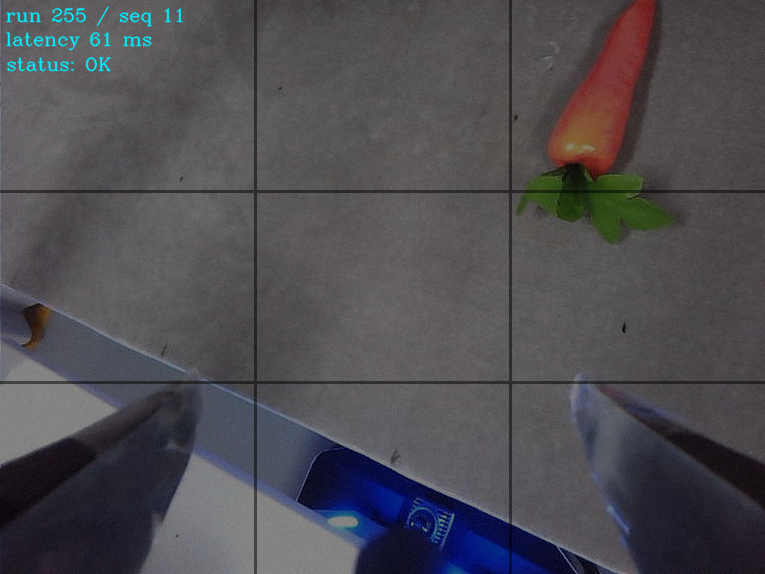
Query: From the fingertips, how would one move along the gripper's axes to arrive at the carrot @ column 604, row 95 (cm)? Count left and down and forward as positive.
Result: -13.0, -6.1, 23.4
